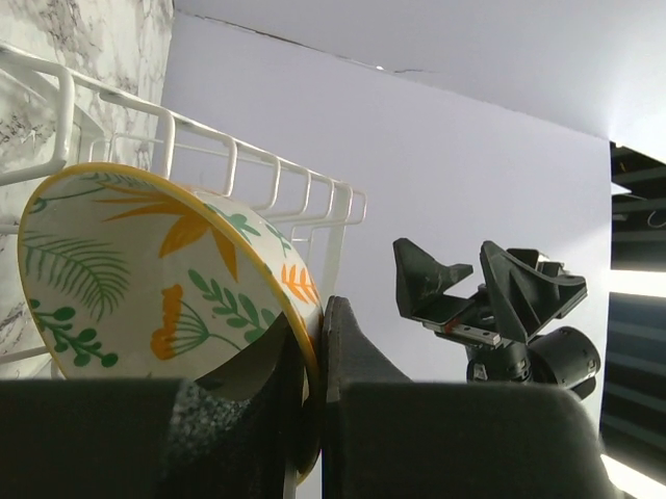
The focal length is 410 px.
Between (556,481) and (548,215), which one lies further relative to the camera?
(548,215)

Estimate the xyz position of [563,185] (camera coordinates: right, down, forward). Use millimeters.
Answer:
(484, -149, 865)

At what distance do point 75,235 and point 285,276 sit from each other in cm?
8.7

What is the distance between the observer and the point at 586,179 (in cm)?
88.6

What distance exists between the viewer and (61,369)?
0.519 feet

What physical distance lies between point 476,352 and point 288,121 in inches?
19.65

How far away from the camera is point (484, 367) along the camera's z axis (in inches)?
15.07

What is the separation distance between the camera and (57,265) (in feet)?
0.485

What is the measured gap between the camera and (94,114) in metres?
0.290

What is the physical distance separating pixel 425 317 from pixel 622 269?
2167 millimetres

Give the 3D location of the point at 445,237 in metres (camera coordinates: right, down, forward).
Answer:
(0.208, -0.033, 0.780)

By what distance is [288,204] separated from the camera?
69.3 centimetres

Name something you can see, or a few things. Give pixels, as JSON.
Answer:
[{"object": "rack wires", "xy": [250, 156]}]

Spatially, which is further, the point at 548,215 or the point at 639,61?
the point at 548,215

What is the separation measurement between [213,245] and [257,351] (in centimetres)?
7.5

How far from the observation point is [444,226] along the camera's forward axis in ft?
2.558

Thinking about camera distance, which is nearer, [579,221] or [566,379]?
[566,379]

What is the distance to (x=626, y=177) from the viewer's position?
2.190 m
